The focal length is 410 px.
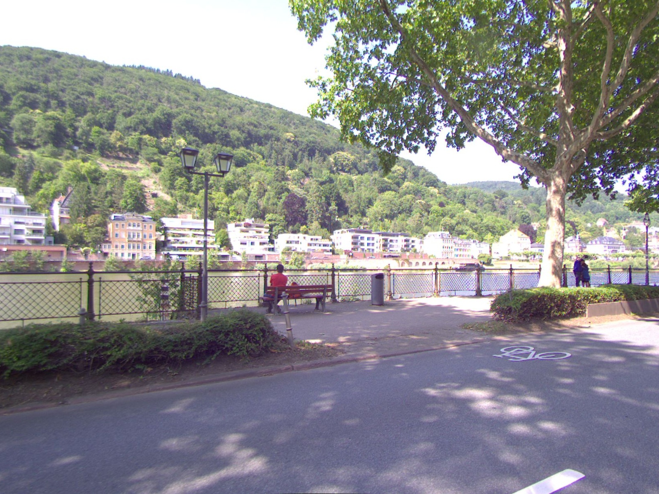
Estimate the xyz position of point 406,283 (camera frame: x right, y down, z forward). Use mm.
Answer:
(2989, 1364, 15728)

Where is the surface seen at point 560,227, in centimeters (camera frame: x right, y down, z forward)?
(784, -64, 1390)

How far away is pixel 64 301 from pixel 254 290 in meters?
5.23

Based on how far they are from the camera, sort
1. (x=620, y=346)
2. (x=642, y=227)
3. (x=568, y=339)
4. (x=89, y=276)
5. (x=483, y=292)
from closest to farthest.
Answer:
(x=620, y=346) → (x=568, y=339) → (x=89, y=276) → (x=483, y=292) → (x=642, y=227)

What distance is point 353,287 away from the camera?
15.3 metres

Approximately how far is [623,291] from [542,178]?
418 centimetres

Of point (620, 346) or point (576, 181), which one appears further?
point (576, 181)

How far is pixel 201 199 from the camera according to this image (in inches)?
363

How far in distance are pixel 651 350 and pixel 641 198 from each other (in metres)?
34.8

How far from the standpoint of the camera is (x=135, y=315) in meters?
9.82

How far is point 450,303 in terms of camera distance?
41.7 feet

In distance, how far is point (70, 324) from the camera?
8.23m

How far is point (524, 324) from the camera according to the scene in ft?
30.5

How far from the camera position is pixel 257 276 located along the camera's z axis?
12.3 m

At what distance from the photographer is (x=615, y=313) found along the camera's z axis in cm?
1133

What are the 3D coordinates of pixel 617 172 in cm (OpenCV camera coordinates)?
(2035, -507, 2903)

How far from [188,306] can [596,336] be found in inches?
357

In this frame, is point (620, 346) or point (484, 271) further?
point (484, 271)

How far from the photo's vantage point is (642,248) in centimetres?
2097

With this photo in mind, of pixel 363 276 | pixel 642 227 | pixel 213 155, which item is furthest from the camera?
pixel 642 227

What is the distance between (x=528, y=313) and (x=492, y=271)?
329 inches

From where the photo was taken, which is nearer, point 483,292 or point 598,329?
point 598,329

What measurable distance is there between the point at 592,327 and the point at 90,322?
1081 cm
